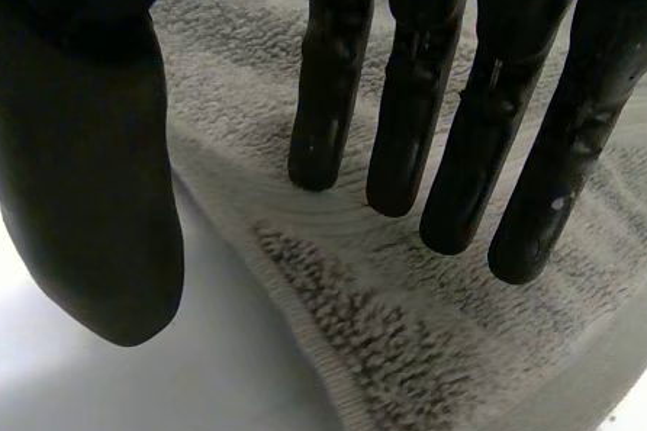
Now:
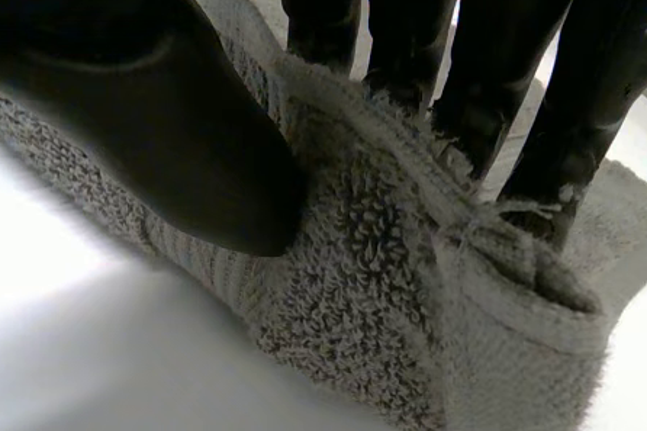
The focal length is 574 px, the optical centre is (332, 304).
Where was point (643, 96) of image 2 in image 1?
out of view
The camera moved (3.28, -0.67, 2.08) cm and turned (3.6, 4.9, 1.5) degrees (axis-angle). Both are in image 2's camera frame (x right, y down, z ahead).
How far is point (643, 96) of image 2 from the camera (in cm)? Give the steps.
Same point in image 1: out of view, so can't triangulate
Depth ≈ 63.2 cm
